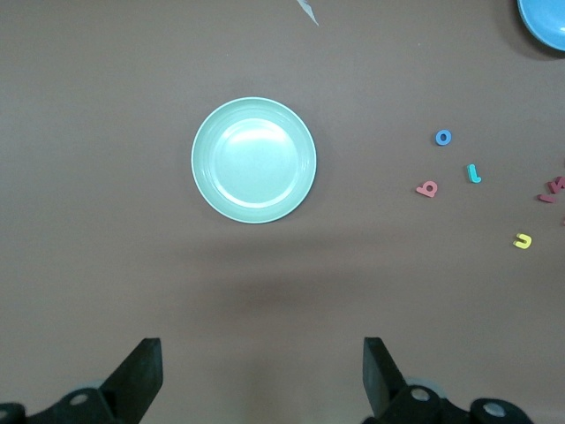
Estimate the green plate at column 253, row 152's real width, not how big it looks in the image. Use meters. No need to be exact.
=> 0.20 m
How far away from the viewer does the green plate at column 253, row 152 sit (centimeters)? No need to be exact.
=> 56 cm
